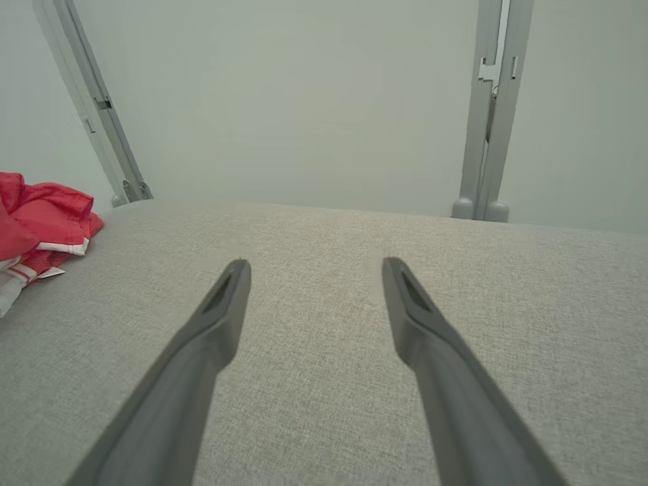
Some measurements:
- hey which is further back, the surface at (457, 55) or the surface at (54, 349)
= surface at (457, 55)
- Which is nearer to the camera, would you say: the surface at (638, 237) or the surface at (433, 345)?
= surface at (433, 345)
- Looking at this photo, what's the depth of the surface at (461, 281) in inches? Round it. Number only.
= 11
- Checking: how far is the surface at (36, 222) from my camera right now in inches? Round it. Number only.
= 15
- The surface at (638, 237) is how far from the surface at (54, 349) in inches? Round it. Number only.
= 21
